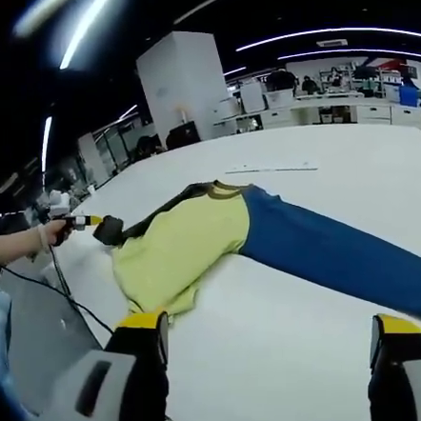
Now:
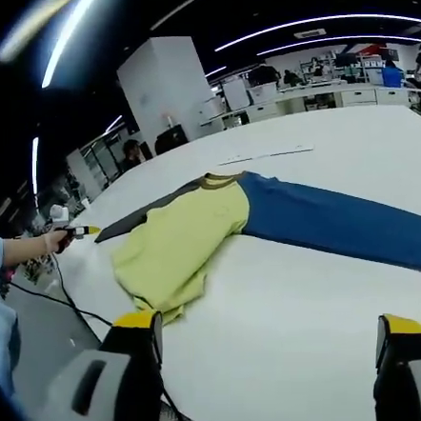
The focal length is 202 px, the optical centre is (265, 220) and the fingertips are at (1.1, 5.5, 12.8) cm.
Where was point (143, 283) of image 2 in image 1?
[139, 287]
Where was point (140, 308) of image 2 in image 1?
[133, 311]
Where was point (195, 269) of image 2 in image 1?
[189, 282]
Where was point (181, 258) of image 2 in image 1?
[177, 268]
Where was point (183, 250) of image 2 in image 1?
[180, 260]
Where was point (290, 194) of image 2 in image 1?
[290, 217]
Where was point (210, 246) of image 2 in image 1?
[207, 261]
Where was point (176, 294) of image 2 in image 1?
[168, 303]
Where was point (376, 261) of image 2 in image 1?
[364, 299]
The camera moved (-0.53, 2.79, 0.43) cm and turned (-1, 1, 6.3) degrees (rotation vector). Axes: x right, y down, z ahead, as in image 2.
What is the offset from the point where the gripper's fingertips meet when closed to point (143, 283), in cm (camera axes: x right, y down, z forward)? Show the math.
Match in image 1: (139, 287)
Lens distortion: too large to triangulate
Estimated depth ≈ 24.6 cm
Right of the camera ≈ -17.9 cm
Down from the camera ≈ 9.2 cm
From the fingertips = (right, down, depth) - fingertips = (-17.9, 9.2, 24.6) - (1.1, 5.5, 12.8) = (-19.0, 3.7, 11.8) cm
Between the fingers? no
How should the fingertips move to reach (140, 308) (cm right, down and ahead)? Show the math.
Match in image 1: (133, 311)
Lens distortion: too large to triangulate
Estimated depth ≈ 21.4 cm
Right of the camera ≈ -16.8 cm
Down from the camera ≈ 11.8 cm
From the fingertips = (right, down, depth) - fingertips = (-16.8, 11.8, 21.4) - (1.1, 5.5, 12.8) = (-17.9, 6.3, 8.6) cm
Between the fingers? no
